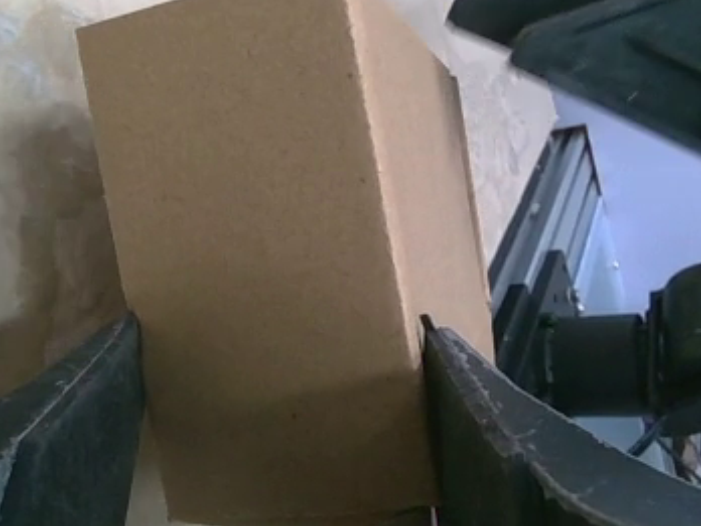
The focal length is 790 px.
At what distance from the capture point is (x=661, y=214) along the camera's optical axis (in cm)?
74.3

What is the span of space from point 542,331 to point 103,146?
1.323ft

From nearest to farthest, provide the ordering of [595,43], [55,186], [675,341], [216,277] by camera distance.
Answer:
[216,277]
[55,186]
[595,43]
[675,341]

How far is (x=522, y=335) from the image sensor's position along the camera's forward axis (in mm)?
488

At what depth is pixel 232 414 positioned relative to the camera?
13.6cm

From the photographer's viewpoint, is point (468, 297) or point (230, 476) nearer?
point (230, 476)

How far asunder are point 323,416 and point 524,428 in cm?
4.6

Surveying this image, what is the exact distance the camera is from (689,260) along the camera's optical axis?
0.758 m

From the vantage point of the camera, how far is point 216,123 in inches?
5.08

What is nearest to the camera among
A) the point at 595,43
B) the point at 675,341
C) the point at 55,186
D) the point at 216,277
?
the point at 216,277

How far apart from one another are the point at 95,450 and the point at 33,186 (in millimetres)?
91

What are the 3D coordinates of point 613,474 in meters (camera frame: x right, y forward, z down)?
(0.027, 0.082, 0.021)

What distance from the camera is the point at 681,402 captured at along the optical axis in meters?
0.432

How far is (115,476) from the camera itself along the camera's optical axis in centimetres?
12.4

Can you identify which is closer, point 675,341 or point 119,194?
point 119,194

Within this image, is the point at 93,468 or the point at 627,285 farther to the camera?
the point at 627,285

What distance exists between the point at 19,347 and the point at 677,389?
36.5 cm

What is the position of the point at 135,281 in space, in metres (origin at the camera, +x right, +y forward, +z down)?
(-0.038, 0.137, 0.003)

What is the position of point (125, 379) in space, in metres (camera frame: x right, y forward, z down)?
(-0.037, 0.129, 0.019)

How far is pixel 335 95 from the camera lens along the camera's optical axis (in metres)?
0.125

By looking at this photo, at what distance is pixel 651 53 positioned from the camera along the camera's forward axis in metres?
0.237

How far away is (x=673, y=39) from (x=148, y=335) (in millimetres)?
184
